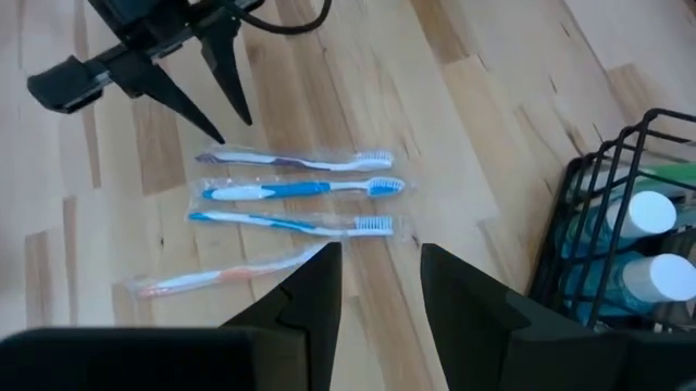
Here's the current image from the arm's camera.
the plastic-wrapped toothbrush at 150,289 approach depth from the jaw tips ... 174 millimeters
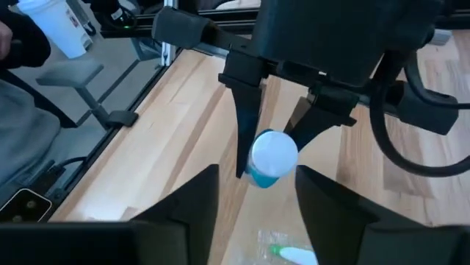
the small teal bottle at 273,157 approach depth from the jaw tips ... 10 millimeters
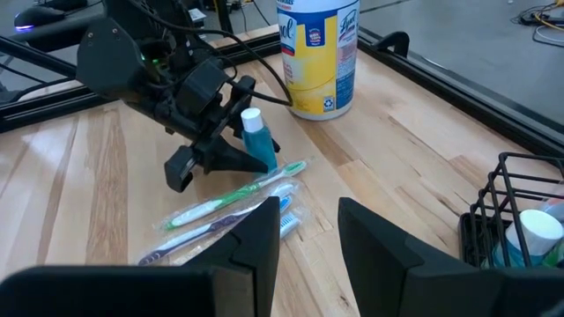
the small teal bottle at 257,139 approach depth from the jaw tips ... 228 millimeters
